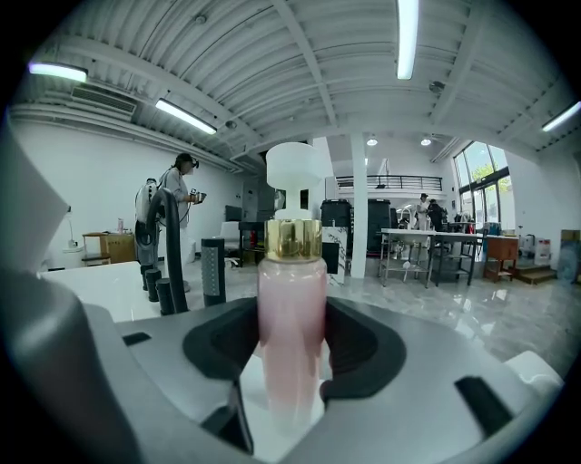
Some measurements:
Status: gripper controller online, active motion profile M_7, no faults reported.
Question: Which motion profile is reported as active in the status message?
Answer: The active motion profile is M_7.

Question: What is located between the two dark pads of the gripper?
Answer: A bottle is located between the two dark pads of the gripper.

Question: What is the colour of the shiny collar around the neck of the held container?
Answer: The shiny collar is gold.

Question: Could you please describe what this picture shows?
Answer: The picture is a wide-angle view of a gripper holding a small cosmetic-style bottle in a bright, spacious indoor workspace with people and tables in the background.

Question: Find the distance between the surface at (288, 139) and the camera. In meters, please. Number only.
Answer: 2.56

